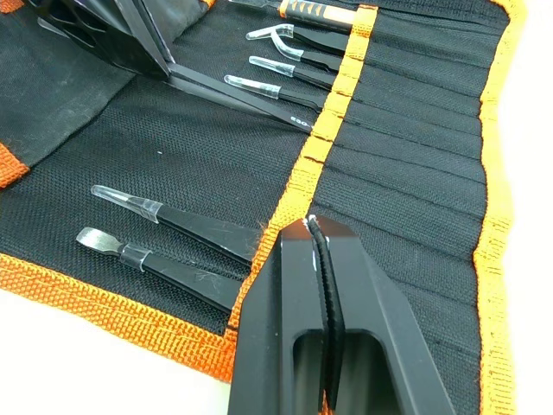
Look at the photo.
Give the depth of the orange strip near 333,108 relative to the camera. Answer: 5.5 in
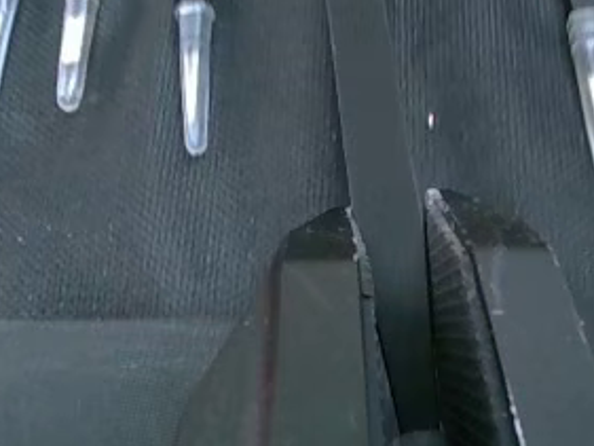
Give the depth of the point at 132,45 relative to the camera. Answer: 5.1 in
